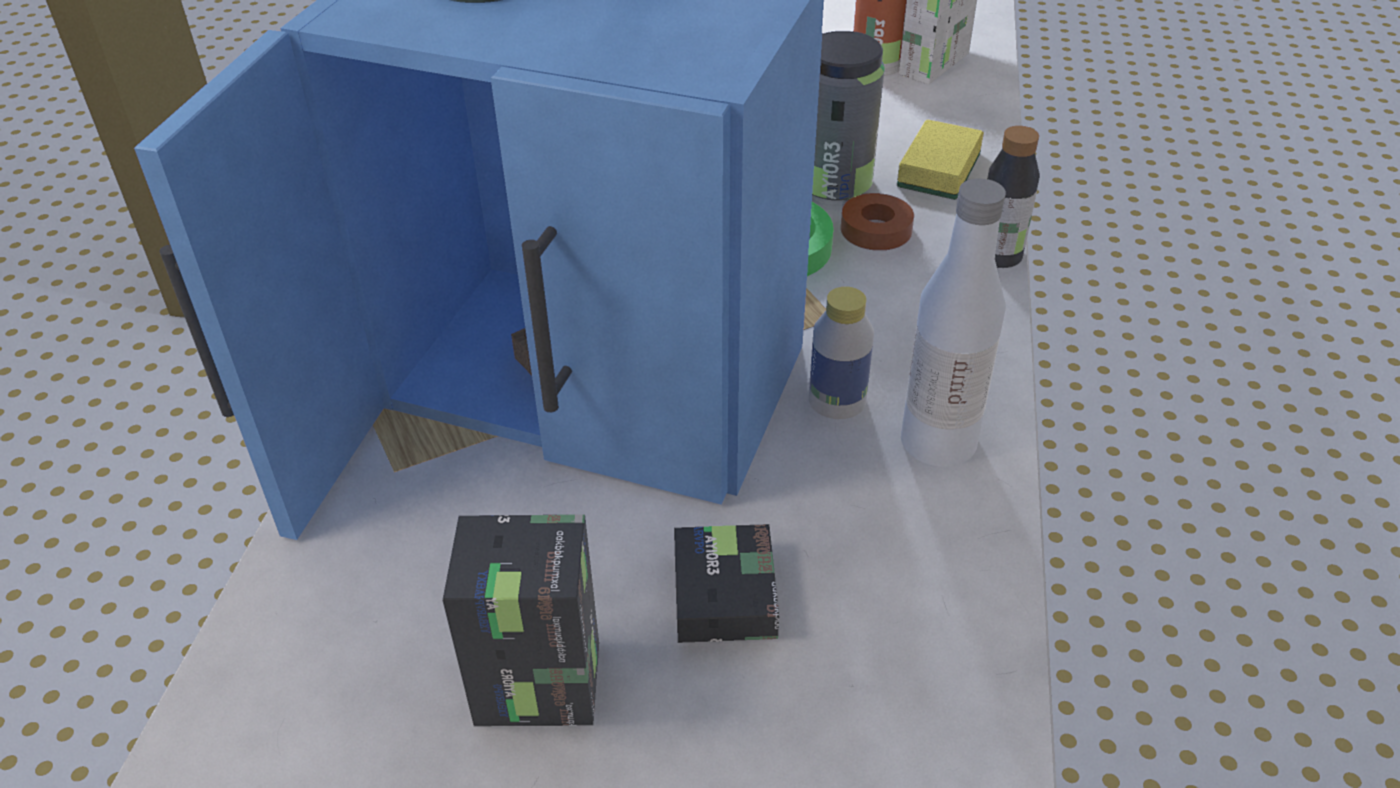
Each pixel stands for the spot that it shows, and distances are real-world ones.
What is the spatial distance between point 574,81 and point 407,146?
0.253 m

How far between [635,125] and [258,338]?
0.949 feet

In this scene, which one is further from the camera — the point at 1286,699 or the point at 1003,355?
the point at 1286,699

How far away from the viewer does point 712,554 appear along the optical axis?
0.838 m

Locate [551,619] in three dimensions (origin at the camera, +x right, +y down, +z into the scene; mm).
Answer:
(-85, 129, 694)

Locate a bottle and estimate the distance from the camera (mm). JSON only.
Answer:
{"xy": [1018, 189], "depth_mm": 1061}

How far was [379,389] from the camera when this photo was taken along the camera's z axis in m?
0.970

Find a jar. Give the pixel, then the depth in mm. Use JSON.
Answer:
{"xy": [847, 114], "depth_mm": 1132}

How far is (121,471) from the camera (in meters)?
2.074

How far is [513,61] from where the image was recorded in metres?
0.731

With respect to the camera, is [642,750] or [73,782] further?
[73,782]

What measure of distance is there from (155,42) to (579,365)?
1649 mm

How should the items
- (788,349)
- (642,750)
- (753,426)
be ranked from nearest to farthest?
(642,750) < (753,426) < (788,349)

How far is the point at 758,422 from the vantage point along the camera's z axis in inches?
36.59

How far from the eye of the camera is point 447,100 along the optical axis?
3.150ft

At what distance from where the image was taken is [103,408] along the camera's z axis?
2191mm

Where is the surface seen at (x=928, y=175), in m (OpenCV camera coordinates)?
(0.226, -0.216, 1.196)

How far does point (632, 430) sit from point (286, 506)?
0.251 meters

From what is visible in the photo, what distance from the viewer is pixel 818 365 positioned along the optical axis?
0.948m
